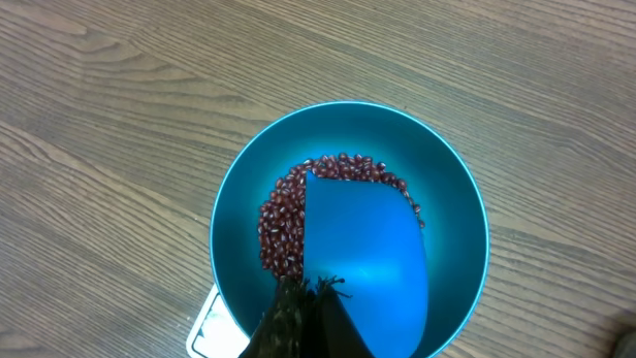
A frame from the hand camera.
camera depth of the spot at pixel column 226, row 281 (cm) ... 20.5
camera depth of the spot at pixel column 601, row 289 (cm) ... 28.7
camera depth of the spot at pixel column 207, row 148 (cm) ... 31.8
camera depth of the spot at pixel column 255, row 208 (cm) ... 25.3
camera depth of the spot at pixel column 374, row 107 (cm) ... 21.0
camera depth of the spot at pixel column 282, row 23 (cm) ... 33.7
